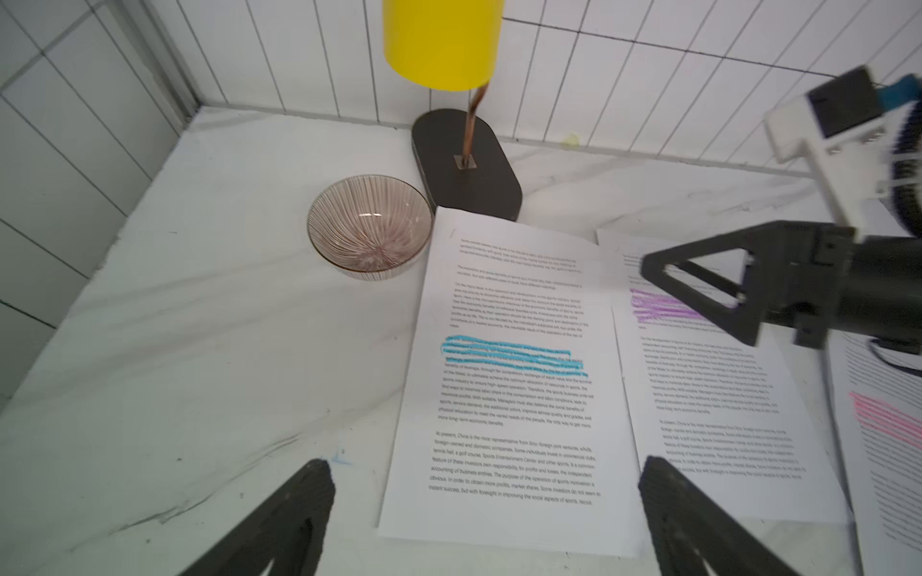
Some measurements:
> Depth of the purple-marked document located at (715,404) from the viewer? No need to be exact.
33 centimeters
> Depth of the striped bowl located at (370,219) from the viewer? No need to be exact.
35 centimeters
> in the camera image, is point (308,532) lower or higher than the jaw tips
Lower
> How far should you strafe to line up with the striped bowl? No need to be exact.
Left 11 centimeters
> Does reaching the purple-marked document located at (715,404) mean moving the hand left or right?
Right
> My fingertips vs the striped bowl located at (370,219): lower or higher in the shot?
Lower
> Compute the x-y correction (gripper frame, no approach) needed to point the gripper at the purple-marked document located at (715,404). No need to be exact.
Right 25 centimeters, down 16 centimeters
